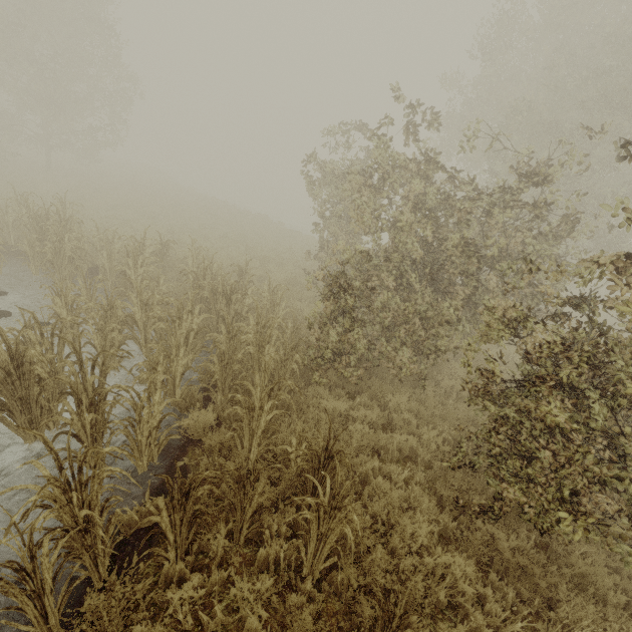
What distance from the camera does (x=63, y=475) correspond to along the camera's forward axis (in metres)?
2.94

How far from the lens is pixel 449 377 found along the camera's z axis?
8.48 m

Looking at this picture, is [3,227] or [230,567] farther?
[3,227]

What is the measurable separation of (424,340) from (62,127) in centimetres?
3391

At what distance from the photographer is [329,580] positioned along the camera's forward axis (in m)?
3.89

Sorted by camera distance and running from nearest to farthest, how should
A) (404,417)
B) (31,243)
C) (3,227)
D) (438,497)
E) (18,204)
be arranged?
(438,497)
(404,417)
(31,243)
(3,227)
(18,204)

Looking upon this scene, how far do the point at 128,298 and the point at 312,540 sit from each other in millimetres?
7666

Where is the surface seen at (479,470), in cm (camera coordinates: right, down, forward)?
(312, 296, 616)

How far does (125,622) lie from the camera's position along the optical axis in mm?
3246

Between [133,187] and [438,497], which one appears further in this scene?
[133,187]

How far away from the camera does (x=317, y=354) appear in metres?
6.94

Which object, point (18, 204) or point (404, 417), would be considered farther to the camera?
point (18, 204)

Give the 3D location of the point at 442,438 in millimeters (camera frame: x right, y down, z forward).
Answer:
(2540, 2452, 6442)

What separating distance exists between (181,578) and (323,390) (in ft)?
12.7

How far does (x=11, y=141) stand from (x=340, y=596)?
34.1m

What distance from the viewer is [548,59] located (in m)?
16.0

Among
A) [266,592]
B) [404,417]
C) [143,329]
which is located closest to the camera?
[266,592]

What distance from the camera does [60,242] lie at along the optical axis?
8.92m

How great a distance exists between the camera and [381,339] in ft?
24.0

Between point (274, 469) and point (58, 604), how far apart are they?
105 inches

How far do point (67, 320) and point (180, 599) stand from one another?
4.34 m

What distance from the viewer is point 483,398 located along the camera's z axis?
5054mm

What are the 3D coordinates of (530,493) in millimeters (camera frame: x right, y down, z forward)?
(2774, 2289, 4173)
